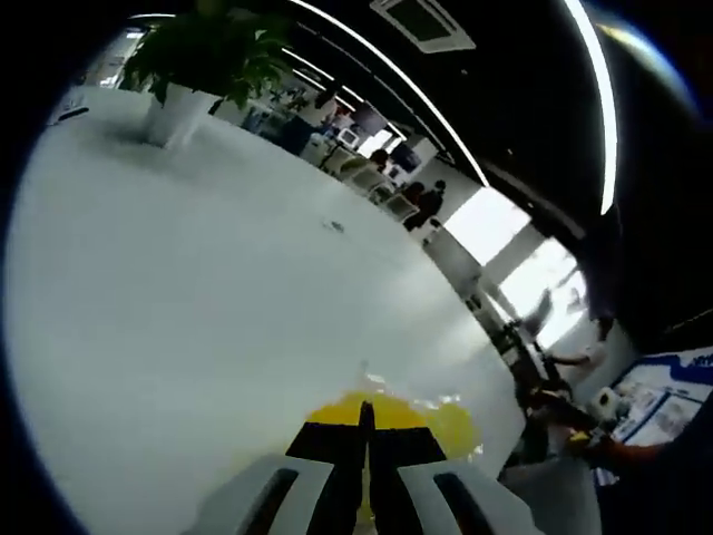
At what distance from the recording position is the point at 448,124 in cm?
329.1

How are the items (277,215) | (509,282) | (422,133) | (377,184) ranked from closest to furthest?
(277,215), (377,184), (509,282), (422,133)

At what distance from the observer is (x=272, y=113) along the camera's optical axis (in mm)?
2041

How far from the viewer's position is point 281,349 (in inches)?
8.17

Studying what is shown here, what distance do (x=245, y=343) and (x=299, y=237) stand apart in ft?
0.79

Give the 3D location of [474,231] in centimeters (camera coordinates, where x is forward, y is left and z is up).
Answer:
(481.2, -235.8, 130.3)

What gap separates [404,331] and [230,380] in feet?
1.02

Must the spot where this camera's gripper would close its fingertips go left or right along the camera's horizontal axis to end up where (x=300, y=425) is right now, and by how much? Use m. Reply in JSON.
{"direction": "left", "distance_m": 0.054}

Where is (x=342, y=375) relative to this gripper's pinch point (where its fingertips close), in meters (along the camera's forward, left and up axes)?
(0.115, 0.026, -0.041)

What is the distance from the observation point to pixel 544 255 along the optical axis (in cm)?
372.0

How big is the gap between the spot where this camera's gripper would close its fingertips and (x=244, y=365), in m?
0.11

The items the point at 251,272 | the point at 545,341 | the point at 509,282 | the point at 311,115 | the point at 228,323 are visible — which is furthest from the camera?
the point at 509,282

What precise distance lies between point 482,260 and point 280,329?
508.3cm

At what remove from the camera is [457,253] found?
157.7cm

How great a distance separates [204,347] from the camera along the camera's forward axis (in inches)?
5.91

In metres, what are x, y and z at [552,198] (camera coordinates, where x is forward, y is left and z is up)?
(2.965, -3.202, 1.582)

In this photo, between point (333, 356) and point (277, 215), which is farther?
point (277, 215)

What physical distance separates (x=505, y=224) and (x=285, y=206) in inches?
203.70

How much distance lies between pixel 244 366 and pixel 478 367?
562 millimetres

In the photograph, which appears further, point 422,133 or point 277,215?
point 422,133

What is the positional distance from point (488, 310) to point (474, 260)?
28.24 inches

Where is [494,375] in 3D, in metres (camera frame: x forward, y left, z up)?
(0.595, -0.370, -0.254)

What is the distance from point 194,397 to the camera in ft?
0.39

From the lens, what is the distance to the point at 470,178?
5028mm

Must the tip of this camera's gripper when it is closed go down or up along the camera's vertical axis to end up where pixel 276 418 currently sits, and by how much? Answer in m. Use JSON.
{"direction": "down", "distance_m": 0.051}

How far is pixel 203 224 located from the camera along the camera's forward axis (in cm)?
23.4
